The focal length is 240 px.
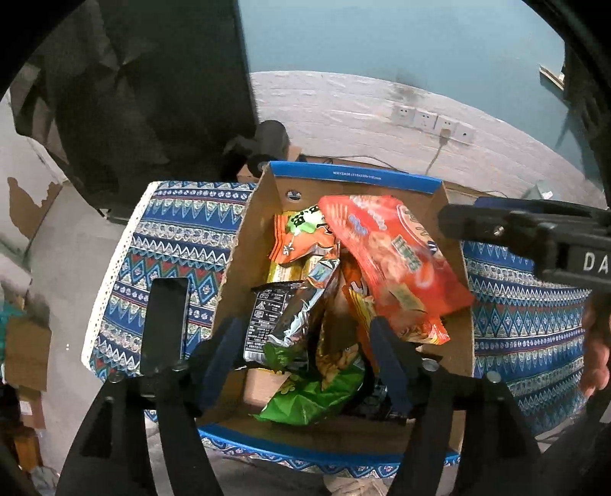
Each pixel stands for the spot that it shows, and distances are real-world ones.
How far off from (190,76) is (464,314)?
0.661m

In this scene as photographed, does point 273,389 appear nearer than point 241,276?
No

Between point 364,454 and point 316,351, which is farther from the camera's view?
point 316,351

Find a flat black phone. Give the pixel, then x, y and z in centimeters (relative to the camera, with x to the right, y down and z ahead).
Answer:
(164,324), at (-20.4, 9.9, 28.9)

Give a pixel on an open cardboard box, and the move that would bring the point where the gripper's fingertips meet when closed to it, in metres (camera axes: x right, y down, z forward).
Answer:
[351,177], offset (0.059, -0.133, 0.144)

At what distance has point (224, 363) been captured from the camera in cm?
8.9

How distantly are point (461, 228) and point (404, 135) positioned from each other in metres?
0.826

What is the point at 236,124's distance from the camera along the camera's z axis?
26.28 inches

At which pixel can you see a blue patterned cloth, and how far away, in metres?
(176, 237), 0.355 metres

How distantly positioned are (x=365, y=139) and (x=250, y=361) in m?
0.859

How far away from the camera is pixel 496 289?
0.292 metres

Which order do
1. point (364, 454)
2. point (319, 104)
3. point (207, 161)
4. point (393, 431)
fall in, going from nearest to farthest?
point (364, 454) → point (393, 431) → point (207, 161) → point (319, 104)

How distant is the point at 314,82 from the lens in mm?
630

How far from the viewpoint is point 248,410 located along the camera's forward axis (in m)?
0.232

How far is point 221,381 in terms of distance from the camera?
3.27 inches

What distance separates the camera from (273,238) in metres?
0.317

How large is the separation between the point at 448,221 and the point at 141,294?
1.345 ft

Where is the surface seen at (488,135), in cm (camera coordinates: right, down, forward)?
(70.3, -46.5, 59.3)

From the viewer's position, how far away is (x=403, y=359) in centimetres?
7.7

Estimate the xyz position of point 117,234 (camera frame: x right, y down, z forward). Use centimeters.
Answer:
(-88.0, -10.6, 84.3)
